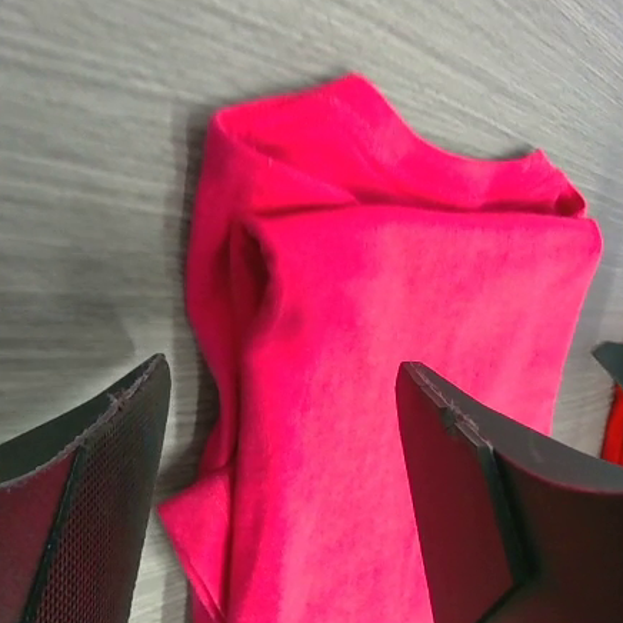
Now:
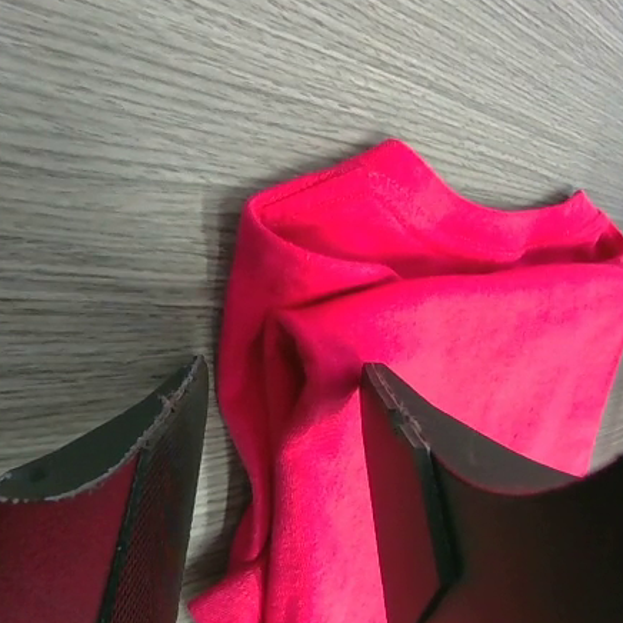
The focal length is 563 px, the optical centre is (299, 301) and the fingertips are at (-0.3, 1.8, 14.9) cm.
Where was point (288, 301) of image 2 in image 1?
[253, 207]
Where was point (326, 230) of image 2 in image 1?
[290, 151]
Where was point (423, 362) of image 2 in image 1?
[385, 286]
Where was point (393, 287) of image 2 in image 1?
[355, 210]
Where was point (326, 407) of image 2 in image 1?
[292, 317]
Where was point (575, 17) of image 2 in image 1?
out of view
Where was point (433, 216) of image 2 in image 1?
[394, 153]
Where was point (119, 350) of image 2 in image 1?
[91, 248]
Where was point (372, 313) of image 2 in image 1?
[334, 230]
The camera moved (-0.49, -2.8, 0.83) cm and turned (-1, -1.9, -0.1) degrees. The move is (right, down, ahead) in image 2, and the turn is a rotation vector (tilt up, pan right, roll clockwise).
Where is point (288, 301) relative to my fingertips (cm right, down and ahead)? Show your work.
In image 1: (253, 207)
Lens distortion: small
With the camera's turn undone = (253, 207) rotated by (1, 1.9, 0.1) degrees = (272, 197)
Disparity in y = 197 - 301 = -104 px
Pixels from centre = 197 - 301 = -104 px
Depth = (focal length · move down - pixels from centre · move ahead) / disparity = (563 · (-2.8) - (-104) · 0.83) / (-104) = (-1576.4 - (-86.32)) / (-104) = -1490.08 / (-104) = 14.3 cm
Right of the camera = (x - centre x) · depth / focal length = (288 - 299) · 14.3 / 563 = -0.3 cm
Down from the camera = (y - centre y) · depth / focal length = (301 - 301) · 14.3 / 563 = 0.0 cm
From the fingertips = (right, down, depth) - fingertips = (-0.3, 0.0, 14.3) - (-0.3, 1.8, 14.9) = (0.0, -1.8, -0.6) cm
Would closing now pinch that exact spot? maybe
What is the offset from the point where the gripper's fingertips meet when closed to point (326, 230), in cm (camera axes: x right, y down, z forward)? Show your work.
In image 1: (290, 151)
Lens distortion: small
With the camera's turn undone = (290, 151) rotated by (1, 1.9, 0.1) degrees = (309, 140)
Disparity in y = 140 - 230 = -90 px
Pixels from centre = 140 - 301 = -161 px
Depth = (focal length · move down - pixels from centre · move ahead) / disparity = (563 · (-2.8) - (-161) · 0.83) / (-90) = (-1576.4 - (-133.63)) / (-90) = -1442.77 / (-90) = 16.0 cm
Right of the camera = (x - centre x) · depth / focal length = (326 - 299) · 16.0 / 563 = 0.8 cm
Down from the camera = (y - centre y) · depth / focal length = (230 - 301) · 16.0 / 563 = -2.0 cm
From the fingertips = (right, down, depth) - fingertips = (0.8, -2.0, 16.0) - (-0.3, 1.8, 14.9) = (1.1, -3.8, 1.1) cm
Would closing now pinch that exact spot? no
